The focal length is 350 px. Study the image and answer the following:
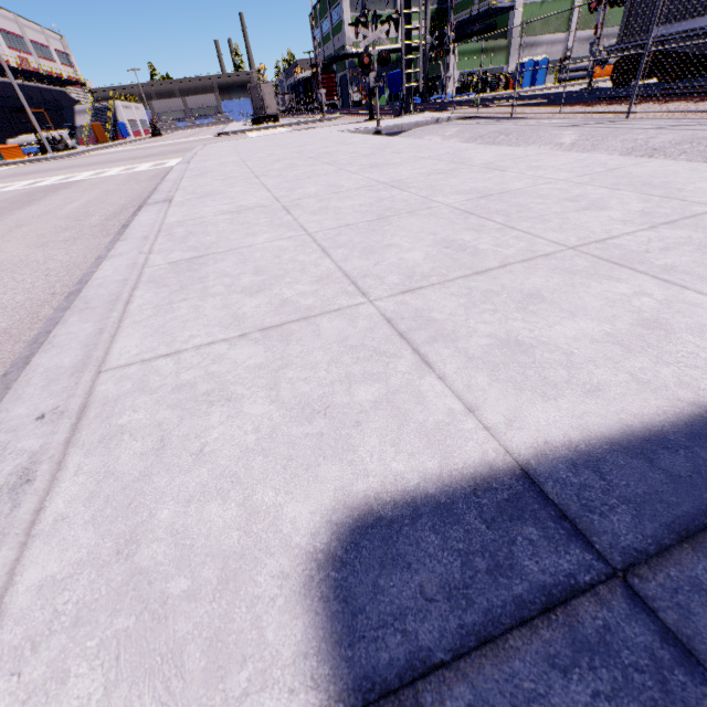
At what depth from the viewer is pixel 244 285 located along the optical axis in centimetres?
212

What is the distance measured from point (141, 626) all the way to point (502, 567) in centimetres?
75

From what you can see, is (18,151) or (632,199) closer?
(632,199)

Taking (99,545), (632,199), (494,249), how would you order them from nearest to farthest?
(99,545), (494,249), (632,199)

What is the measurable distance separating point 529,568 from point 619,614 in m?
0.15

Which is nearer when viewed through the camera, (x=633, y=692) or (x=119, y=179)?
(x=633, y=692)

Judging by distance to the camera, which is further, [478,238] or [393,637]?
[478,238]

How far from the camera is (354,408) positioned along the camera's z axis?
117 cm

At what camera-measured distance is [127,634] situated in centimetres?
71

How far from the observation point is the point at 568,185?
3.21 m

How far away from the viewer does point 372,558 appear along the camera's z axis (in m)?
0.78

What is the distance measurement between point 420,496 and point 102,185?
12224mm

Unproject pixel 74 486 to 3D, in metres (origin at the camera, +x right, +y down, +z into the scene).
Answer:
(-0.82, 0.39, 1.03)

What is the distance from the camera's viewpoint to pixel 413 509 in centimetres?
86

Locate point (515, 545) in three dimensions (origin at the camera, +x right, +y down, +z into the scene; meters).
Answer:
(0.35, 0.42, 0.77)

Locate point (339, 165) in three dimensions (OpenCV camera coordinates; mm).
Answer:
(-229, -3118, 5852)

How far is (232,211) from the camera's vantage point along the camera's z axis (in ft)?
12.6

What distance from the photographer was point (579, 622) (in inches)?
25.6

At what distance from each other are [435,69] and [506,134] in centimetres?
4857

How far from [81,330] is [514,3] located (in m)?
59.0

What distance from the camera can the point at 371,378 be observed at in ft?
4.22

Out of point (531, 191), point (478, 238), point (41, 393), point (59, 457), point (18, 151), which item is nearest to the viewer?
point (59, 457)

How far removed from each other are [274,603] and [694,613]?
2.59 ft
